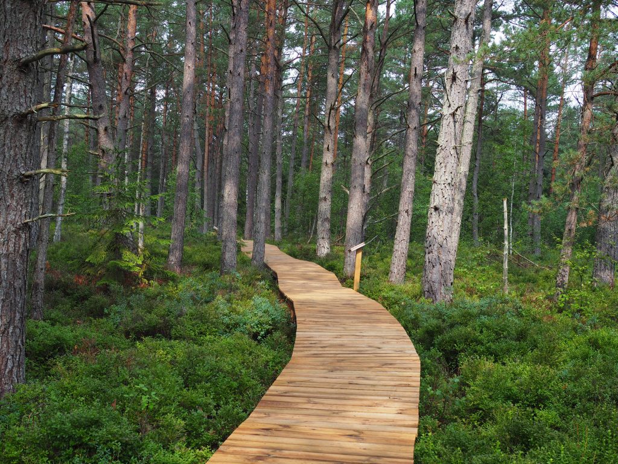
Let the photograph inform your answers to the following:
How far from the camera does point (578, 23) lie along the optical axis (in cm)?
888

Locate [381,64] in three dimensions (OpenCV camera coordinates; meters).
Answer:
(2.97, -6.87, 16.52)

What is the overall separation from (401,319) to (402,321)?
126 millimetres

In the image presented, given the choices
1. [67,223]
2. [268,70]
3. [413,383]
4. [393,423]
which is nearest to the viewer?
[393,423]

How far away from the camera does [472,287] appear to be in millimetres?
13539

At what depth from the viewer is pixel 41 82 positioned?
1095 centimetres

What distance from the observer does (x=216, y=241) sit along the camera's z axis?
21.5 meters

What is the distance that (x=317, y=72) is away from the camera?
29000 millimetres

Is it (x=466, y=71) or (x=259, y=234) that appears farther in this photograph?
(x=259, y=234)

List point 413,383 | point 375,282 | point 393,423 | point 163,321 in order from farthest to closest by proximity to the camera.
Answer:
point 375,282
point 163,321
point 413,383
point 393,423

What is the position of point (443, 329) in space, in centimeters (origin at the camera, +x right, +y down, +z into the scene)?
(271, 197, 809)

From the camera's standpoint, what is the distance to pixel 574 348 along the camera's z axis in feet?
22.2

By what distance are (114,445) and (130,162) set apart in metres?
8.00

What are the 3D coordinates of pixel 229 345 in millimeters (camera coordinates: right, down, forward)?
(-1475, 2099, 7402)

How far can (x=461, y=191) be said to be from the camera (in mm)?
15281

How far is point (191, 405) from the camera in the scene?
5.31m

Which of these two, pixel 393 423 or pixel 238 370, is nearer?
pixel 393 423

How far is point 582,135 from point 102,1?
12.1 m

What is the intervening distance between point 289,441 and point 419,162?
86.5ft

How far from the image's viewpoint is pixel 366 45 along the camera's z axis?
13.5 m

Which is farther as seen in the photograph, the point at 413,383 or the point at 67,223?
the point at 67,223

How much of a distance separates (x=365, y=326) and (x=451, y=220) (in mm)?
4022

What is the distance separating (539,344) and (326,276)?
295 inches
